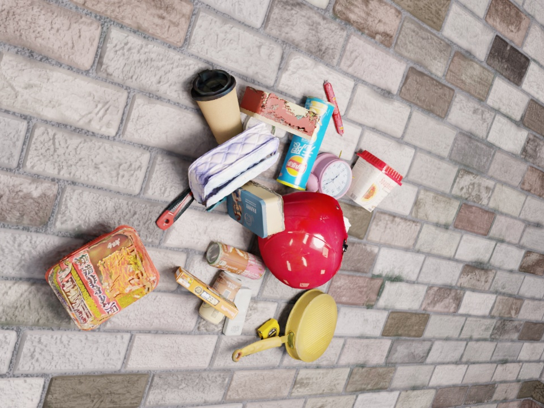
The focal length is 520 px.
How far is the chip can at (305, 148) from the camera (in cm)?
121.3
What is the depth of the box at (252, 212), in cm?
111.5
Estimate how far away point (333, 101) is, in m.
1.255
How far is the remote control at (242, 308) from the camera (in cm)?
128.4
